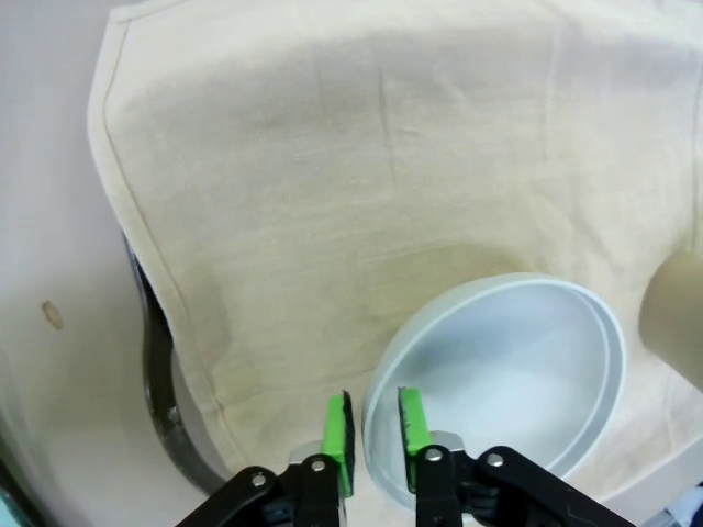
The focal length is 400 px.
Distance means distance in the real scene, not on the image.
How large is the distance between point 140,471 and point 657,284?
327 mm

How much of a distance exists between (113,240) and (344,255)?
9.8cm

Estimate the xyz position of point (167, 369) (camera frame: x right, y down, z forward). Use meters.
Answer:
(-0.082, 0.045, 0.167)

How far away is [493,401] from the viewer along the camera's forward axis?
6.45 inches

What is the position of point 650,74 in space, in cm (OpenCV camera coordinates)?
(19.1, -12.4, 17.4)

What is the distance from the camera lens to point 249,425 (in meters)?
0.18

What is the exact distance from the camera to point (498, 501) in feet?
0.28

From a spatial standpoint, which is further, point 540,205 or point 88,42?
point 540,205

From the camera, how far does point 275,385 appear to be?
177 millimetres

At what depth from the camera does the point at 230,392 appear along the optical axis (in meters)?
0.18

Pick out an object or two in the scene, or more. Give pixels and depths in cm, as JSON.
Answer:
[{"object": "white-grey bowl", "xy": [500, 384], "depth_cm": 16.3}]

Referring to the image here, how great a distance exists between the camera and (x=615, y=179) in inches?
7.23

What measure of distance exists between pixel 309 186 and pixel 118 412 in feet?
0.47

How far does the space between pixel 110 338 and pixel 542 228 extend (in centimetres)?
21.4

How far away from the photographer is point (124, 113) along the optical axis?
0.431ft

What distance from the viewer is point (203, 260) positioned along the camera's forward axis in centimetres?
15.7

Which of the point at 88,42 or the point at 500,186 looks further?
the point at 500,186
